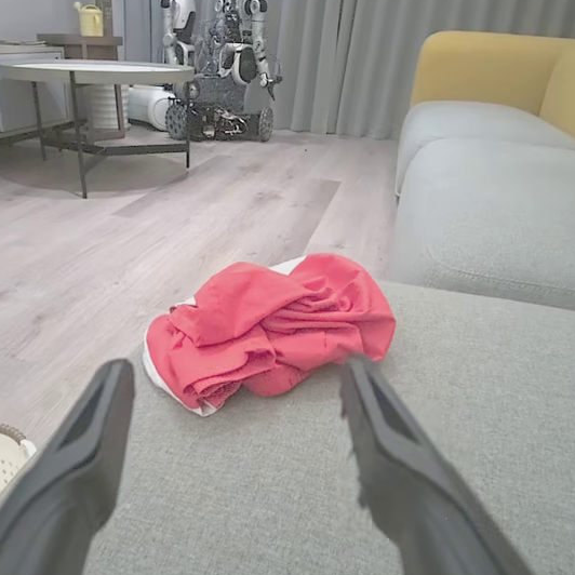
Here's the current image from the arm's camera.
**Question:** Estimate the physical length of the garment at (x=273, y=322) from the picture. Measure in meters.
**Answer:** roughly 0.191 meters

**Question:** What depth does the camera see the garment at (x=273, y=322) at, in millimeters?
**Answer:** roughly 396 millimeters

